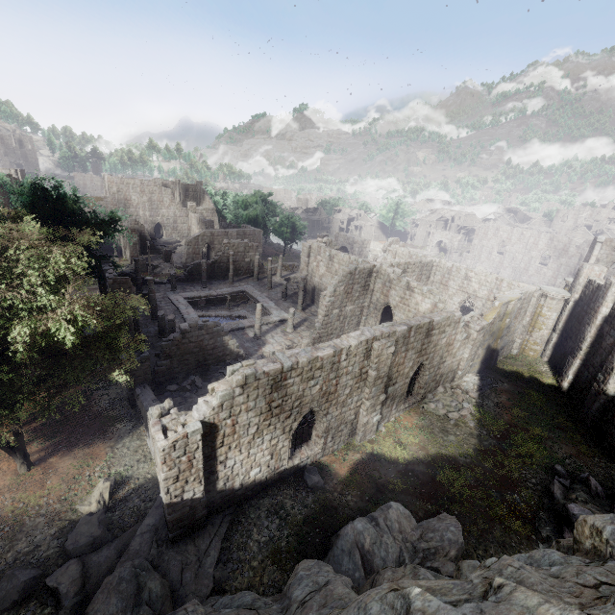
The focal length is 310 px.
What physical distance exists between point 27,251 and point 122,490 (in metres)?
11.0

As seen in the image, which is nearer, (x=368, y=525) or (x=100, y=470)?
(x=368, y=525)

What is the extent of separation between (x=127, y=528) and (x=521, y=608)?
45.6 ft

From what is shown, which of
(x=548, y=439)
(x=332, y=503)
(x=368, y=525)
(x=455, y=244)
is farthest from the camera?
(x=455, y=244)

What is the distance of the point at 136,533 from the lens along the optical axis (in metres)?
11.5

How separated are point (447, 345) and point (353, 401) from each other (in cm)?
809

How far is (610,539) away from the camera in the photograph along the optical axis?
548cm

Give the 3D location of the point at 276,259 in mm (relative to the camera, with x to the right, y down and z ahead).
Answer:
(-5945, -9054, 58531)

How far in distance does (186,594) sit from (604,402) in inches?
917

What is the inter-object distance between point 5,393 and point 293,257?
55.0 meters

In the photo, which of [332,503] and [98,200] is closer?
[332,503]

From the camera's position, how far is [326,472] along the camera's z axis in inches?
598

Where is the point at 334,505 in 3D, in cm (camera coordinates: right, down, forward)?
(121, 877, 1359)

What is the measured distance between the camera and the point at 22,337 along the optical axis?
9797mm

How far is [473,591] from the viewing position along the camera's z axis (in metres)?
4.57

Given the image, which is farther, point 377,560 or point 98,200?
point 98,200

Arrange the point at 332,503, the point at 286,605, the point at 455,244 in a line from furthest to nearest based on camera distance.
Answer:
the point at 455,244
the point at 332,503
the point at 286,605

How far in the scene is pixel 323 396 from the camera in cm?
1386

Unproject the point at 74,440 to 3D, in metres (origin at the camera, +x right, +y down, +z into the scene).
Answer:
(-12.37, 7.07, 16.33)

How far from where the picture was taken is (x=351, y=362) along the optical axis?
14109mm

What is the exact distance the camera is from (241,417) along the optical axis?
37.2 ft

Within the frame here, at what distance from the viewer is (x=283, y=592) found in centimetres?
831

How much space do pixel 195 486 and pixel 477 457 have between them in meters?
14.2
